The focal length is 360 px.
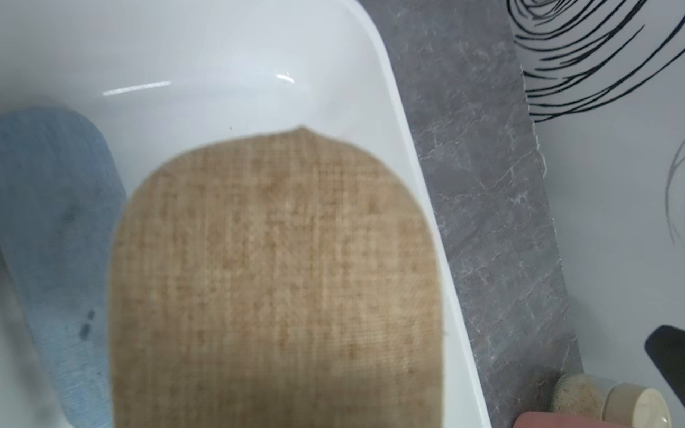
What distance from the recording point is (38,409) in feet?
0.462

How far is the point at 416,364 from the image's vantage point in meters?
0.056

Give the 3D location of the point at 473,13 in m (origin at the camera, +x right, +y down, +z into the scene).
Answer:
(0.132, -0.195, 0.425)

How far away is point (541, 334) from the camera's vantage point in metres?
0.420

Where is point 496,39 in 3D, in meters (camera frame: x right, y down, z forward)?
(0.163, -0.175, 0.443)

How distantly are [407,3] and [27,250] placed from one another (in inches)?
14.25

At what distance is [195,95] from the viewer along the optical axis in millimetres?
229

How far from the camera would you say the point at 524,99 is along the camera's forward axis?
0.460 meters

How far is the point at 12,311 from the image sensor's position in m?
0.141

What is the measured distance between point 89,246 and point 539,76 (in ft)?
1.765

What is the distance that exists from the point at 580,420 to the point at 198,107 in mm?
406

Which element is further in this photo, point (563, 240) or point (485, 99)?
point (563, 240)

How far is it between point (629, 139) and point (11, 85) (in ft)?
1.817

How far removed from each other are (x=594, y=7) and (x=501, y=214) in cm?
24.1

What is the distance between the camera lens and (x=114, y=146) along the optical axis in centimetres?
19.6

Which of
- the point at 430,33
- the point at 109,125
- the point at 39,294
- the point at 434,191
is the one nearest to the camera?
the point at 39,294

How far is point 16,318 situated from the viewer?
0.465 feet

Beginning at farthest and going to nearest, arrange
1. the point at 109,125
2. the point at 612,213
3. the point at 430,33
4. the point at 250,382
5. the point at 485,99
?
the point at 612,213 > the point at 485,99 > the point at 430,33 > the point at 109,125 > the point at 250,382

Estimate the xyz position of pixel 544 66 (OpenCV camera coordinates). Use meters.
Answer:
(0.243, -0.167, 0.507)

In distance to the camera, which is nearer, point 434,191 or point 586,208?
point 434,191

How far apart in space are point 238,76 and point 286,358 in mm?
229

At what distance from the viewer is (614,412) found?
0.360 meters

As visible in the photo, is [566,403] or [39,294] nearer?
[39,294]
